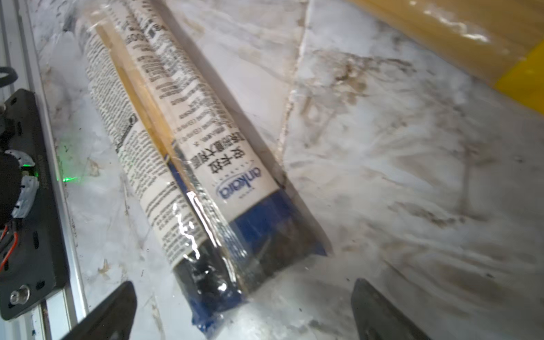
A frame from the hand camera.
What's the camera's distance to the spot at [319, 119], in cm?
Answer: About 15.0 cm.
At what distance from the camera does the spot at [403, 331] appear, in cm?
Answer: Its depth is about 7.4 cm.
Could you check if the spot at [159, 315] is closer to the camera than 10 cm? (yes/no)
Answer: no
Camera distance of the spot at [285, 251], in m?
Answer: Roughly 0.123 m from the viewpoint.
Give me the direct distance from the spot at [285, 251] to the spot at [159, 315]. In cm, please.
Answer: The distance is about 10.4 cm.
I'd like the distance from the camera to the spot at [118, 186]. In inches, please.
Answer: Close to 7.0 in.
